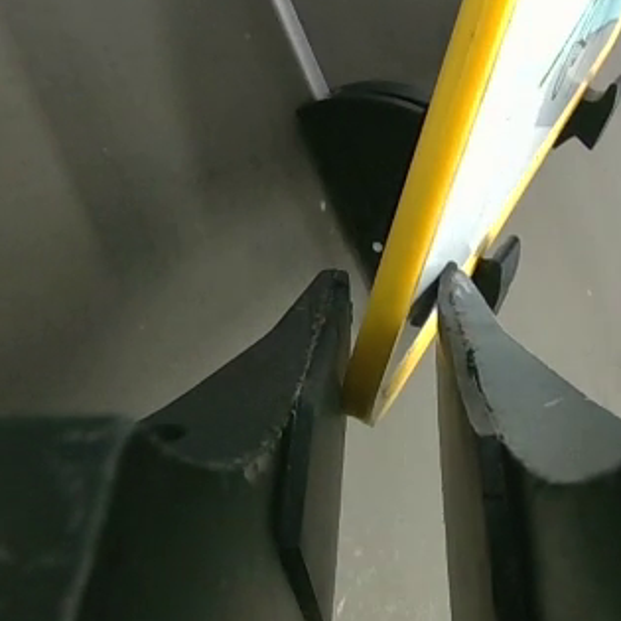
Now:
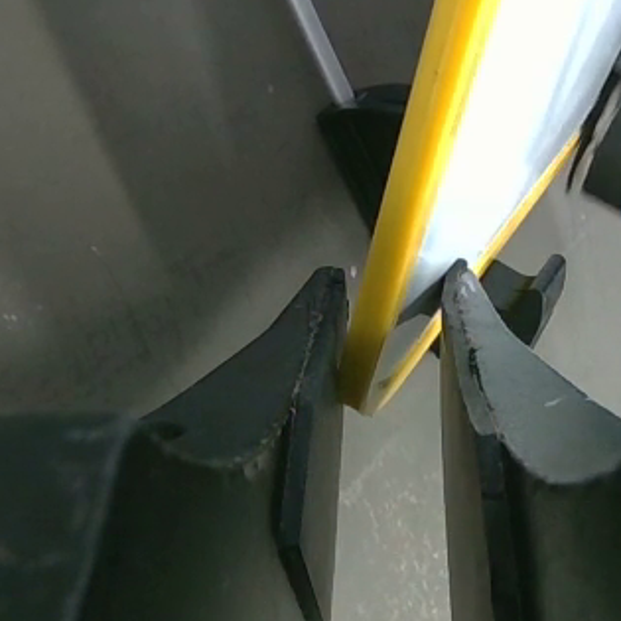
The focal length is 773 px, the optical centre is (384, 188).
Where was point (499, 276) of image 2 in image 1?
hidden
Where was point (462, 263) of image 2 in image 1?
moved
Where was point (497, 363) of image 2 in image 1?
on the gripper
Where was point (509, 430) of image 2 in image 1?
on the gripper
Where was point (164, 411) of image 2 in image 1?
on the gripper
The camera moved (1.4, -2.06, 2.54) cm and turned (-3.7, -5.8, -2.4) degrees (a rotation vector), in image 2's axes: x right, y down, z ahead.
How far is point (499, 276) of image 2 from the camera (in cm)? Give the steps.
Match in image 1: hidden, so can't triangulate
Depth by eye ≈ 18.9 cm
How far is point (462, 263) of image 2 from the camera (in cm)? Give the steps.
Match in image 1: it moved, so can't triangulate
Depth by eye ≈ 14.3 cm
